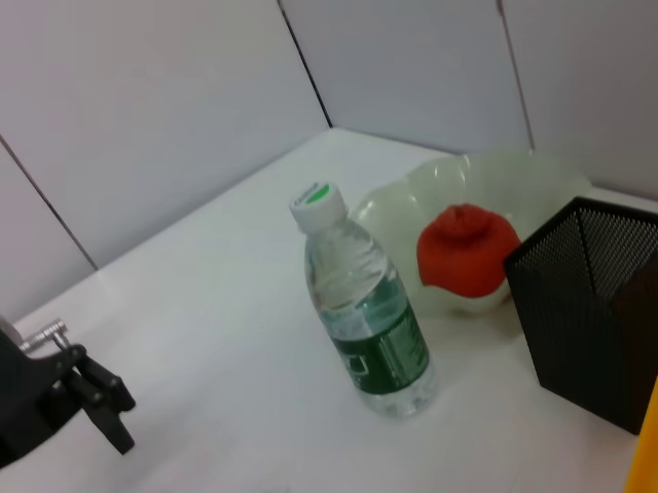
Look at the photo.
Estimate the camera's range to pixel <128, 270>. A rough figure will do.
Close to 80 cm.
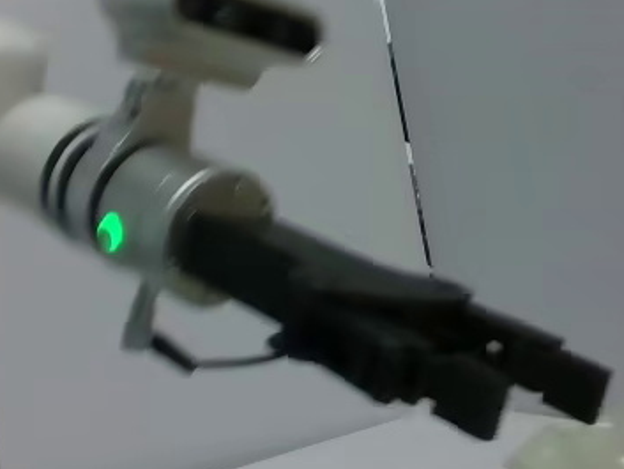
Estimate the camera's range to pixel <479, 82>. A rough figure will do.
Close to 89 cm.
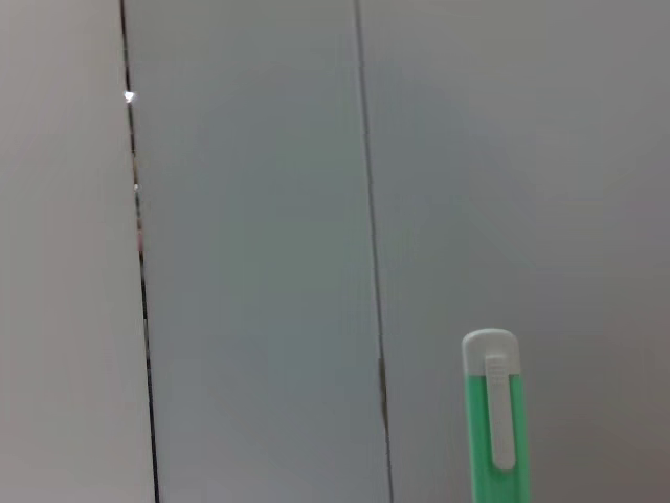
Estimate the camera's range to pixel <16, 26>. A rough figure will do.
Close to 71 cm.
